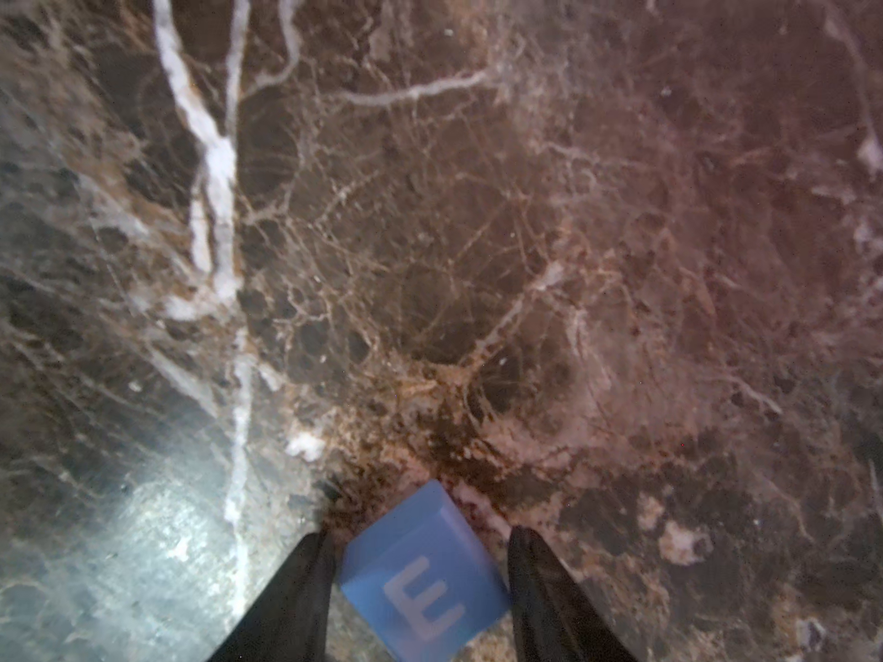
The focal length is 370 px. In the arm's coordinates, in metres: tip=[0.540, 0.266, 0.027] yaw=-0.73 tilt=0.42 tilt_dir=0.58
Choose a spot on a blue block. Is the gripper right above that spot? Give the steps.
Blue block: at (421, 582)
Spot straight below the gripper: (416, 552)
Offset right in the picture ≈ 0.000 m
Offset up in the picture ≈ 0.000 m
Picture right, in the arm's axes = (cos(yaw), sin(yaw)) = (cos(-0.73), sin(-0.73)) = (0.745, -0.667)
Picture up, in the arm's axes = (-sin(yaw), cos(yaw)) = (0.667, 0.745)
Move = offset right * picture right + offset up * picture up = 0.000 * (0.745, -0.667) + 0.000 * (0.667, 0.745) = (0.000, 0.000) m
New position = tip + move = (0.540, 0.266) + (0.000, 0.000) = (0.540, 0.266) m
Length of the move = sqrt(0.000^2 + 0.000^2) = 0.000 m
Lined up (within 0.02 m)? 0.000 < 0.02, so yes
